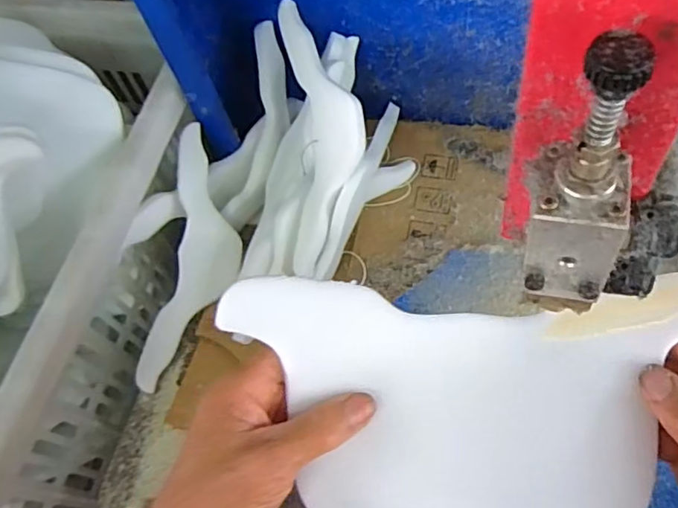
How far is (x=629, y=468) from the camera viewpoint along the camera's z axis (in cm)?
27.9

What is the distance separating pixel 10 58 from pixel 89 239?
0.157m

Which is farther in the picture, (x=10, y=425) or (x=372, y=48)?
(x=372, y=48)

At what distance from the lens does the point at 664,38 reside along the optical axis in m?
0.164

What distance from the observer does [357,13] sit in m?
0.557

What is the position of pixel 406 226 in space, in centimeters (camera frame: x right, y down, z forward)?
(7.1, -2.8, 58.4)

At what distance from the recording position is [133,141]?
53.9 centimetres

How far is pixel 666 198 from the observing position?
0.728 feet

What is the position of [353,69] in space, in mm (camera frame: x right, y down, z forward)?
(16, -185, 577)

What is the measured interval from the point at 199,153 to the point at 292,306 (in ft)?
1.073

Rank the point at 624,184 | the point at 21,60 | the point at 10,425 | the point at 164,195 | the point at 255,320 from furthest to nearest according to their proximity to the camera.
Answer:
the point at 164,195 → the point at 21,60 → the point at 10,425 → the point at 255,320 → the point at 624,184

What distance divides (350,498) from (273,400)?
6.7 cm

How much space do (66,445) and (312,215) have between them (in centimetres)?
29.8

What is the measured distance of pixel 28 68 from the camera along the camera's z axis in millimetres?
509

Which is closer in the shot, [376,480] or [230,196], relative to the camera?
[376,480]

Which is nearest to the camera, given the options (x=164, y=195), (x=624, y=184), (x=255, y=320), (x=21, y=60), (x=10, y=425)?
(x=624, y=184)

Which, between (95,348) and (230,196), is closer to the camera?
(95,348)

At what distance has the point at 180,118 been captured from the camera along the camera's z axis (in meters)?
0.587

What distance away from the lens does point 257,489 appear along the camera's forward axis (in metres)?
0.269

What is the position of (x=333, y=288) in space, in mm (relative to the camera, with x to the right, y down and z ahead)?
(-2, 19, 300)

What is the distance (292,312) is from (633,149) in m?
0.177

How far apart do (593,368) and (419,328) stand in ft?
0.319

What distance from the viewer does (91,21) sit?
0.647m
